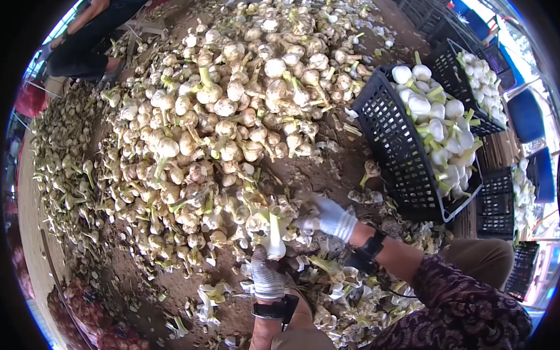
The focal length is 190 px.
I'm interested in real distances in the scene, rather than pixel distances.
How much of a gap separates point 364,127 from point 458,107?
33.7 cm

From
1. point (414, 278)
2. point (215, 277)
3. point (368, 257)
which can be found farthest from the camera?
point (215, 277)

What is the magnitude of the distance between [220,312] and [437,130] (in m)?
0.811

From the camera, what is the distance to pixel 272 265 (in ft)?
1.157

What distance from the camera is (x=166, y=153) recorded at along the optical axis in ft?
1.352

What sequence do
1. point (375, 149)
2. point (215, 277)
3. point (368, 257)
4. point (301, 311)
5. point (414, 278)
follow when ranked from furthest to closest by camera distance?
point (375, 149) > point (215, 277) > point (301, 311) > point (368, 257) > point (414, 278)

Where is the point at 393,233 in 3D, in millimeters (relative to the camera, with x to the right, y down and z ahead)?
(354, 179, 488)

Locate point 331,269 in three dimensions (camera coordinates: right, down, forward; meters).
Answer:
(0.150, 0.276, 0.486)

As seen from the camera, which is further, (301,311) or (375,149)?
(375,149)

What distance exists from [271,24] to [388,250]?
692 mm

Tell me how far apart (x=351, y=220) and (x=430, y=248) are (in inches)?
18.30

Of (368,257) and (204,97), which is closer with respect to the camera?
(368,257)

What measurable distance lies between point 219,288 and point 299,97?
0.620 m

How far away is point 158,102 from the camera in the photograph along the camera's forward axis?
40.2 cm

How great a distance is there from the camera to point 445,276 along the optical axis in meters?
0.182

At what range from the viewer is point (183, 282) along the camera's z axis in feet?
1.606

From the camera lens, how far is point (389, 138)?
471 mm

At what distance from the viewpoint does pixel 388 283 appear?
468mm

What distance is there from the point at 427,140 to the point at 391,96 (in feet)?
0.466

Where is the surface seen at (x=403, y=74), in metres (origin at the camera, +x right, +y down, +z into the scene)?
(0.335, -0.284, 0.380)

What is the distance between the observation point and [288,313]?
0.324m

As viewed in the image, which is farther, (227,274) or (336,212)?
(227,274)

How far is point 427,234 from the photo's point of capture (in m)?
0.498
